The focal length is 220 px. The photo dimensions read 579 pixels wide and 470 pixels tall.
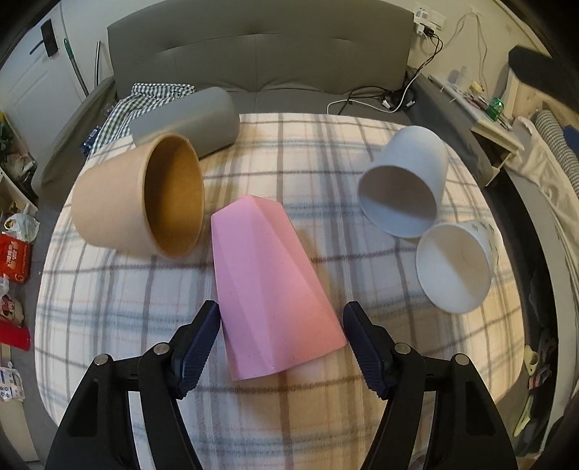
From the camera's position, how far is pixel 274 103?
60.9 centimetres

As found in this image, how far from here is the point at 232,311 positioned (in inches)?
4.03

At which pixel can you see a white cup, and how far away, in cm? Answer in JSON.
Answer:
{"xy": [456, 266], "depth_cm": 14.3}

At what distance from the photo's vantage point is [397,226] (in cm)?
18.3

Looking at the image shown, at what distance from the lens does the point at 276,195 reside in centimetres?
19.7

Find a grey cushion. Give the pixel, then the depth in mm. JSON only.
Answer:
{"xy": [188, 119], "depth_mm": 163}

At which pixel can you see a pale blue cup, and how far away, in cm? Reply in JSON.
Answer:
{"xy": [405, 184], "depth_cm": 17.9}

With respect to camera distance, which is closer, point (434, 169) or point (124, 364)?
point (124, 364)

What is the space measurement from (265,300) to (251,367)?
1.31 inches

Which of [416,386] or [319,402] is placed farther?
[319,402]

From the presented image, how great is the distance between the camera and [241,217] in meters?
0.12

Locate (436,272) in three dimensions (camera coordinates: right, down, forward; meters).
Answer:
(0.132, 0.021, 0.156)

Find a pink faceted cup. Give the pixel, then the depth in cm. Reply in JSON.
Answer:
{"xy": [267, 289], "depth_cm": 9.7}

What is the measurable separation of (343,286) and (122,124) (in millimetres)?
773

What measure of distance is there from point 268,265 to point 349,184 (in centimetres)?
14.6

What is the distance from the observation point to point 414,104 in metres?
0.60

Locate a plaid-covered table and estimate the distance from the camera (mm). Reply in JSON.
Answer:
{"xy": [108, 307], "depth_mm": 143}

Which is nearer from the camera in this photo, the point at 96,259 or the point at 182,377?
the point at 182,377

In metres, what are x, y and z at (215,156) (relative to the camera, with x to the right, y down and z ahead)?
(-0.071, -0.098, 0.218)

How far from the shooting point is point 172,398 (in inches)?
2.01

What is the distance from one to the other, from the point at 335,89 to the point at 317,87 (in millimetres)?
68

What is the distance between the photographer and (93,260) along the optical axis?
16.0cm

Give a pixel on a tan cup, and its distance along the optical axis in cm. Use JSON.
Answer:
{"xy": [141, 197], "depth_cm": 10.0}
